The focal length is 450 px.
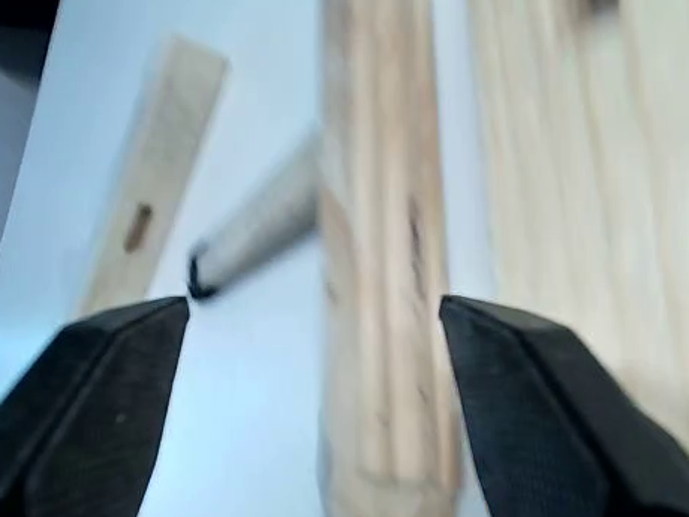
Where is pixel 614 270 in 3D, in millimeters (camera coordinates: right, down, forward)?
(54, 3, 97)

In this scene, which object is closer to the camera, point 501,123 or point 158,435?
point 158,435

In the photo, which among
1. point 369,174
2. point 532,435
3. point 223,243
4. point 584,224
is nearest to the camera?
point 532,435

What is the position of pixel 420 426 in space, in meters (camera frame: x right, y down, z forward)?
(0.021, 0.047, 0.127)

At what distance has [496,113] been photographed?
12.5 centimetres

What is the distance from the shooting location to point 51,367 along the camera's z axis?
0.059 m

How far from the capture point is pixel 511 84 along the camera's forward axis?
0.124m

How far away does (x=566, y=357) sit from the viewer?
0.220 ft

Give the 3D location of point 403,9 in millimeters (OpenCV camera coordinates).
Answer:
(20, -88, 174)

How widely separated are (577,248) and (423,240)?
5.0cm

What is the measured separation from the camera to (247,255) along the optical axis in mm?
225

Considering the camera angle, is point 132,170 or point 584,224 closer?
point 584,224

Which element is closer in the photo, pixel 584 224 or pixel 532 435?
pixel 532 435

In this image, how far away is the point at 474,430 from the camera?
0.085m

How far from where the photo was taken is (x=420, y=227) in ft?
0.484

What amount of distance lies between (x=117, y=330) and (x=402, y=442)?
0.086 m

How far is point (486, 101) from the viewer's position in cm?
12.8

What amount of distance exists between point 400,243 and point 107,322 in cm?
9.3

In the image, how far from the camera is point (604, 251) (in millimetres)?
100

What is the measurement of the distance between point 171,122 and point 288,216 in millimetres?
131

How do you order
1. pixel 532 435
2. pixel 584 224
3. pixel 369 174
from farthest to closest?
pixel 369 174, pixel 584 224, pixel 532 435

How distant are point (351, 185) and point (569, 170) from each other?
0.059 m
